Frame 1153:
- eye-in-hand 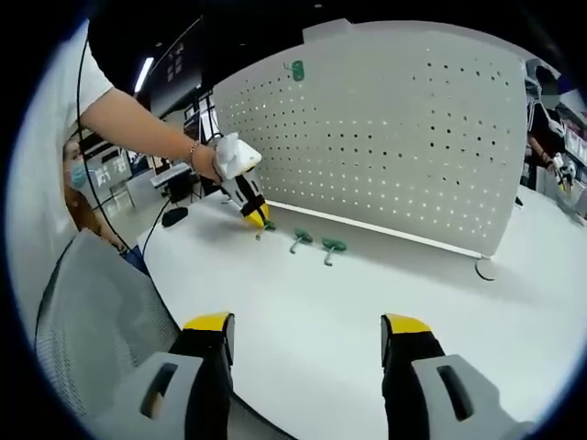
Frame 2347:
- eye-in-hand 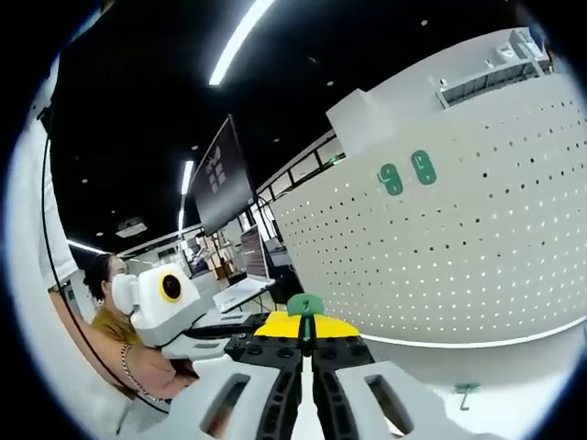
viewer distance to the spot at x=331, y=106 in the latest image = 2853 mm
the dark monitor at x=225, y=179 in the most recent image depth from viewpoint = 710 mm
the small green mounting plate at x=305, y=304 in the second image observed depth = 122 mm
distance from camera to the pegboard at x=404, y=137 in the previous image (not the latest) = 251 mm
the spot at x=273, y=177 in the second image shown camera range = 4877 mm
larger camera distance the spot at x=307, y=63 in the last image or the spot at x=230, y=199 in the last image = The spot at x=307, y=63 in the last image
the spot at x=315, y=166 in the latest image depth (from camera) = 4036 mm
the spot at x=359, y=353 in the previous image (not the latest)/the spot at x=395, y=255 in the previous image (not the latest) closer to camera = The spot at x=359, y=353 in the previous image (not the latest)
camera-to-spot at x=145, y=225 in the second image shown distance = 3991 mm
